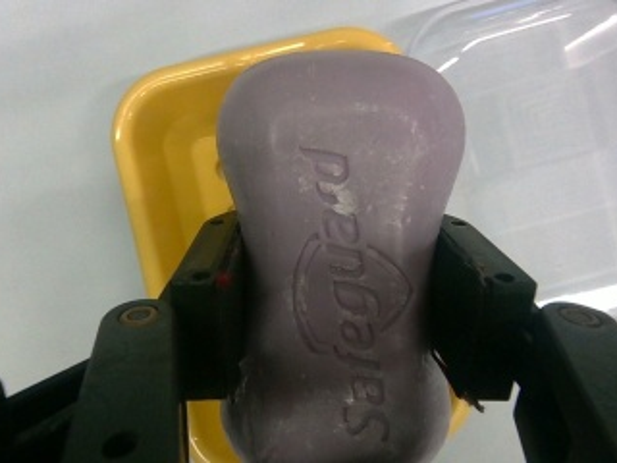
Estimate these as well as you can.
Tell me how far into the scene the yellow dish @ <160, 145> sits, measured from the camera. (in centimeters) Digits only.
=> 13.7
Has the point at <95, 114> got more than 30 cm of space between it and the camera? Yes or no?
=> No
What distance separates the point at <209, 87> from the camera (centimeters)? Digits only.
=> 13.0
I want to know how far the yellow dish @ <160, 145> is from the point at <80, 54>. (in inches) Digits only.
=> 2.2
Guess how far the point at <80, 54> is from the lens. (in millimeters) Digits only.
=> 155
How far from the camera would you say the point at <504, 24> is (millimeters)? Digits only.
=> 156
